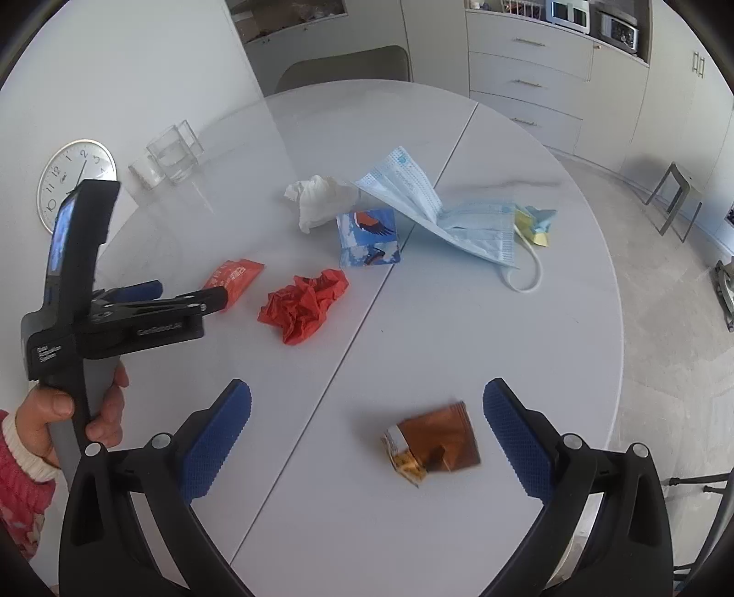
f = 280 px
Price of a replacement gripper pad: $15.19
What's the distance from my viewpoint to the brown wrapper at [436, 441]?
Around 17.0 centimeters.

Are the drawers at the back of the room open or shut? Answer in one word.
Shut

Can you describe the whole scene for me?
A white table in a bright room has several bits of litter scattered on it, with a gripper's two jaws reaching in from the bottom of the view. On the left, a hand holds another black gripper device over the table. Pale cabinets and drawers line the back of the room.

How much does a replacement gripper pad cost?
A replacement gripper pad costs $15.19.

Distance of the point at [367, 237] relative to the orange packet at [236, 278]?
About 14.7 centimeters, straight-line.

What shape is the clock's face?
The clock's face is round.

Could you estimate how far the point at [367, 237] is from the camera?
I'd say 24.0 centimeters.

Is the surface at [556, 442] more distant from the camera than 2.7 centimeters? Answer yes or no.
Yes

